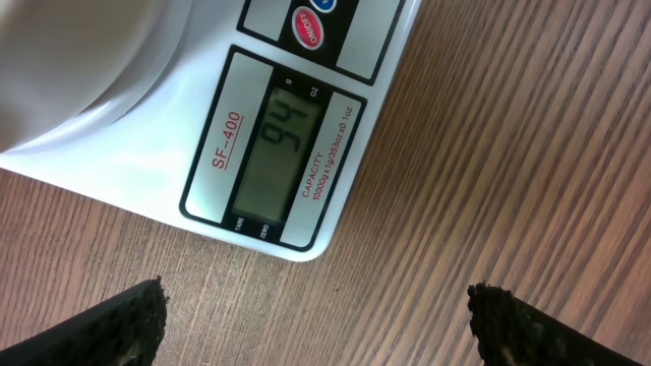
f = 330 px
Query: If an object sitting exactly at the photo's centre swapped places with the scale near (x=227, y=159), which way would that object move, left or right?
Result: left
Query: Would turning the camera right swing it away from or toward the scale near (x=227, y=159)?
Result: away from
